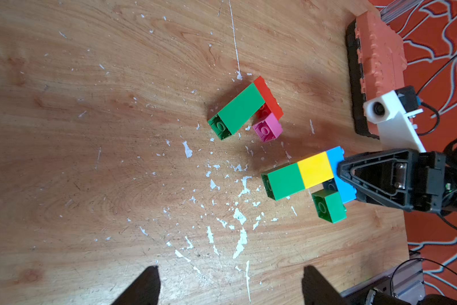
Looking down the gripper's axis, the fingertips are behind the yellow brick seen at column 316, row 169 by 14.0 cm.
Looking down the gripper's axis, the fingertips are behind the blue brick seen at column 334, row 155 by 15.3 cm.
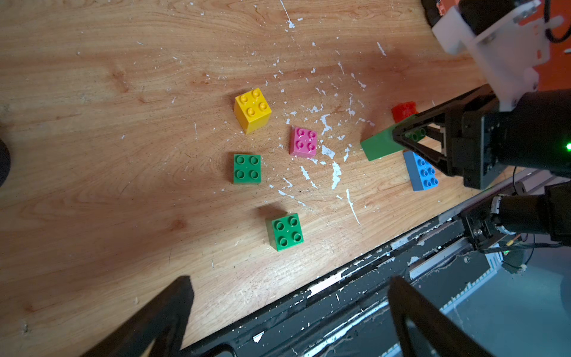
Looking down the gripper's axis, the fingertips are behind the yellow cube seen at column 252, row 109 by 17.0 cm.
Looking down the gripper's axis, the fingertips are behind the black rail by 11.4 cm.
